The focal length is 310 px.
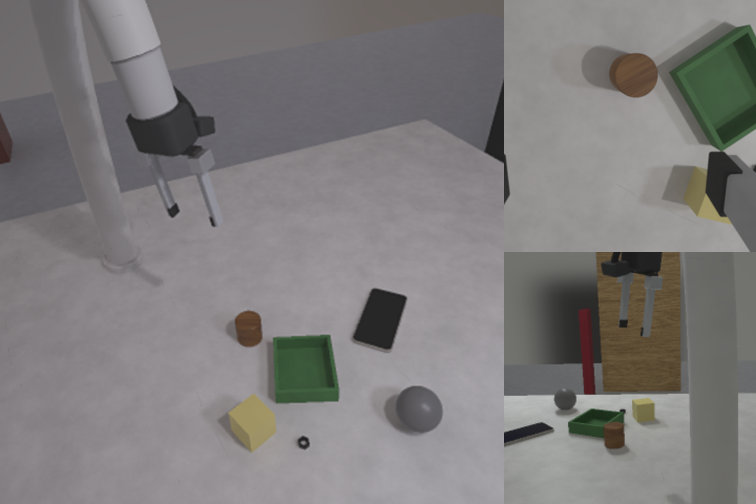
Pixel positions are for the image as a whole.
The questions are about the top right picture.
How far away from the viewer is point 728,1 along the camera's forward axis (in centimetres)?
39.1

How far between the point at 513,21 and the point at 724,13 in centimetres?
25.3

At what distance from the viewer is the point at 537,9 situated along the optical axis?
0.350 m

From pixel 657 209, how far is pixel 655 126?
11.6 centimetres

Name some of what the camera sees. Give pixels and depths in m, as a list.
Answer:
- tray (730,87): 0.411 m
- cylinder (633,74): 0.338 m

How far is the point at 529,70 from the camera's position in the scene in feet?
1.189

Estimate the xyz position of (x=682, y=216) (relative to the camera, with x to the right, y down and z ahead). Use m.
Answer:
(0.073, 0.126, 0.441)

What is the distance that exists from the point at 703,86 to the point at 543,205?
0.842ft

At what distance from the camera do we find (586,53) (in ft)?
1.217

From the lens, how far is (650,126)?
1.330 feet

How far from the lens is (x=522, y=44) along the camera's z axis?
1.164ft

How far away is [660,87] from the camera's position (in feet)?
1.303

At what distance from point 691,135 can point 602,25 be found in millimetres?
181

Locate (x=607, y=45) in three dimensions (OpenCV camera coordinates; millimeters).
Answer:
(-27, -96, 374)

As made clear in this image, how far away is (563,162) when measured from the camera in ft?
1.290
